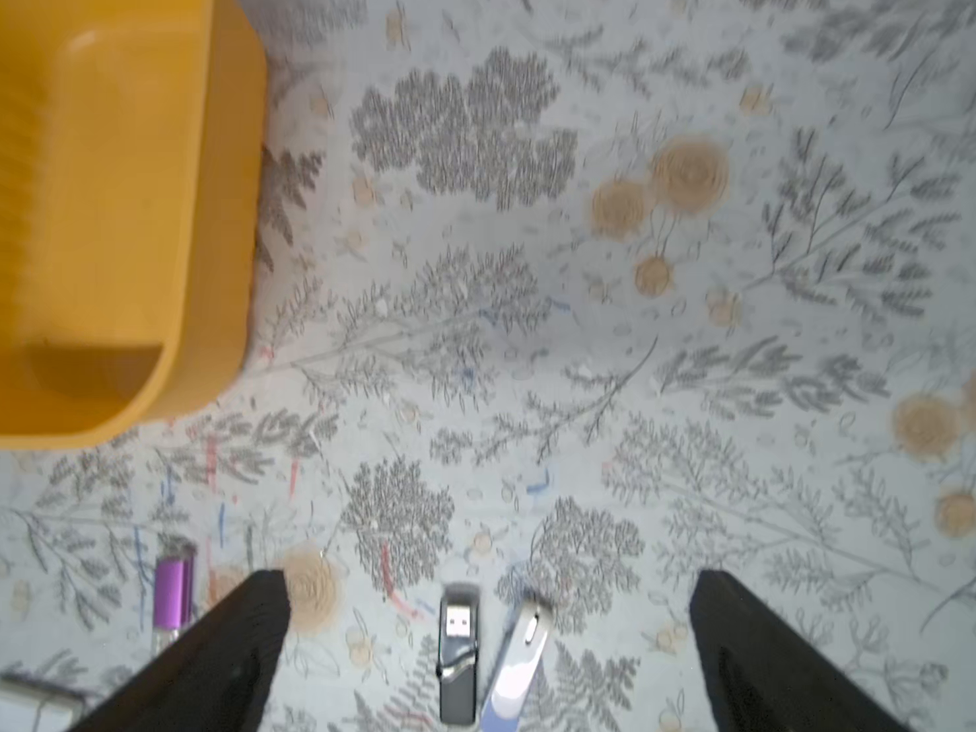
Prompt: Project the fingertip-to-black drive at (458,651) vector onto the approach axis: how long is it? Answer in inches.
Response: 2.6in

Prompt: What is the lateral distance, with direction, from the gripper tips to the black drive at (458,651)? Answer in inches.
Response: left by 0.6in

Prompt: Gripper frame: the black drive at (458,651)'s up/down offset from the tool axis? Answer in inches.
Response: down by 5.2in

